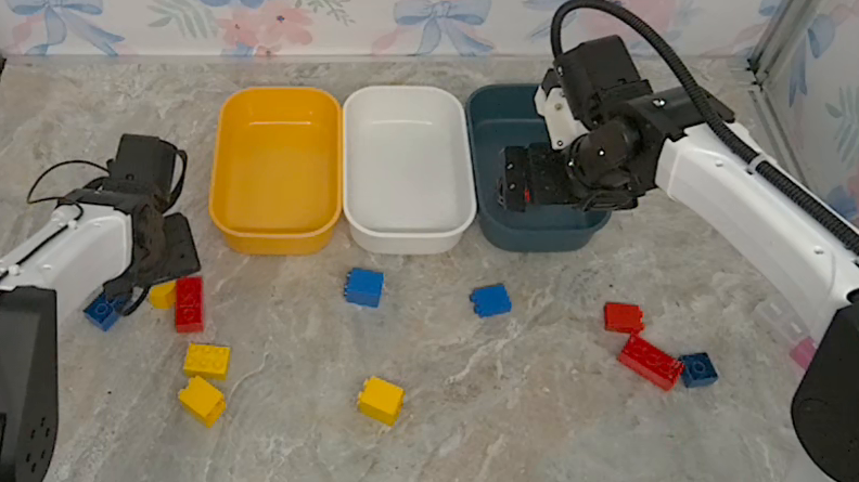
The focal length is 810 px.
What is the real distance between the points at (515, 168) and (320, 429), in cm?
35.5
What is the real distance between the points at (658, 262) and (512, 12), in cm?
42.0
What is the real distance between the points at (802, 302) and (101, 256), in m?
0.500
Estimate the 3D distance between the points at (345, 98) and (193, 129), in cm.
22.6
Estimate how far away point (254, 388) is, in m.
0.913
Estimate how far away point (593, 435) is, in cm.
88.1
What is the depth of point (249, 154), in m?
1.101
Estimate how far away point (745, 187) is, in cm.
56.6
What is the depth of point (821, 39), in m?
1.147
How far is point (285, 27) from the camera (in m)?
1.224
